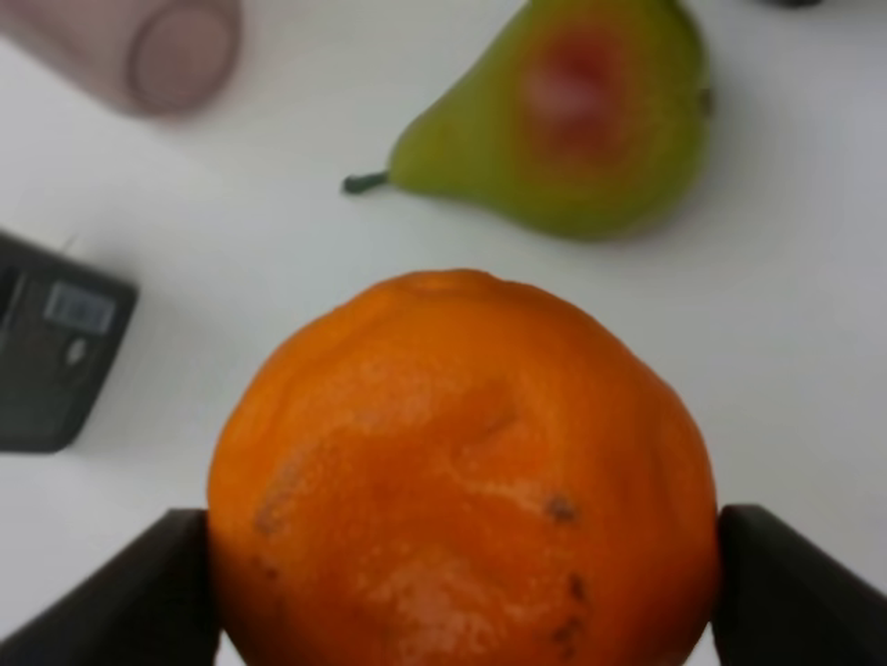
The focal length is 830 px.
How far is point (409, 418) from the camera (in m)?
0.096
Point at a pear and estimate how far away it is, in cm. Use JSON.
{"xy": [573, 113], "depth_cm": 20.8}
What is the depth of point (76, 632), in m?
0.088
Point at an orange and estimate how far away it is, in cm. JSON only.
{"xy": [463, 472], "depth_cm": 9.5}
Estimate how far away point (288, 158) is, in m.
0.291
